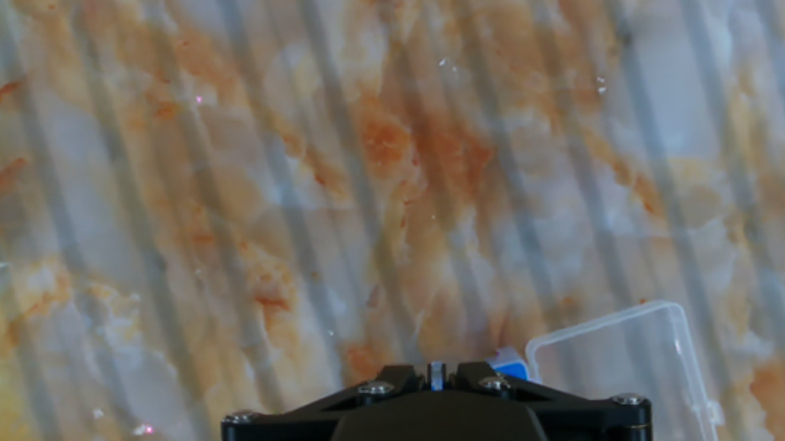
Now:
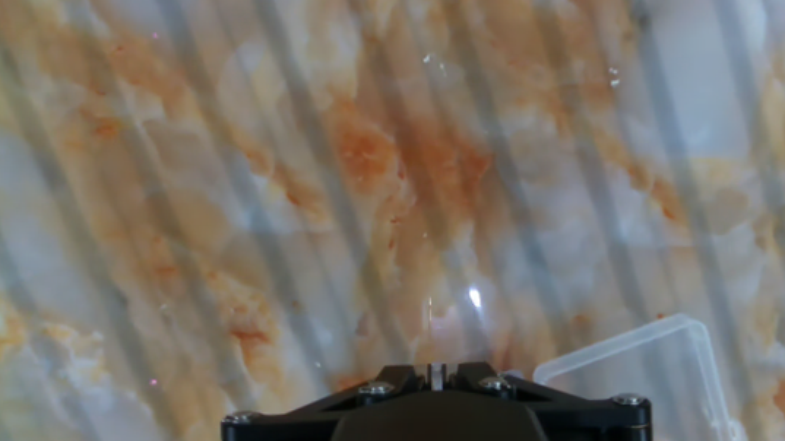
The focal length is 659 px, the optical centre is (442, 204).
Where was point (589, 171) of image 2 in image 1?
[580, 166]
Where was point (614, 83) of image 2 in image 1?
[601, 90]
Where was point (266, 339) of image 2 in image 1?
[286, 306]
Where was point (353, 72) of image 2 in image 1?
[378, 72]
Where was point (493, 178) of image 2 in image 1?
[495, 169]
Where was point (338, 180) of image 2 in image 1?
[360, 164]
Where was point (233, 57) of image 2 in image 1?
[278, 55]
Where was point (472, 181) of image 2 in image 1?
[477, 170]
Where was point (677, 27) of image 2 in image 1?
[655, 45]
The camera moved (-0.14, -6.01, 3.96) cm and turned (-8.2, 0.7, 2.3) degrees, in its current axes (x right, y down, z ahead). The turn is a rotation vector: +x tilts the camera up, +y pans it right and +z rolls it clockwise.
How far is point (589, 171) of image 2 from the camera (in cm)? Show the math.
In image 1: (580, 166)
Lens distortion: small
Without the rotation = (580, 166) rotated by (8.2, -0.7, -2.3) degrees = (571, 65)
Parallax in y = 65 - 171 = -106 px
Pixels from centre = 65 - 204 = -139 px
Depth = (focal length * move down - pixels from centre * move ahead) / parallax = (659 * (-6.01) - (-139) * 3.96) / (-106) = (-3960.59 - (-550.44)) / (-106) = -3410.15 / (-106) = 32.2 cm
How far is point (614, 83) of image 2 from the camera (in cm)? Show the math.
In image 1: (601, 90)
Lens distortion: small
Without the rotation = (601, 90) rotated by (8.2, -0.7, -2.3) degrees = (591, -16)
Parallax in y = -16 - 83 = -99 px
Pixels from centre = -16 - 204 = -220 px
Depth = (focal length * move down - pixels from centre * move ahead) / parallax = (659 * (-6.01) - (-220) * 3.96) / (-99) = (-3960.59 - (-871.2)) / (-99) = -3089.39 / (-99) = 31.2 cm
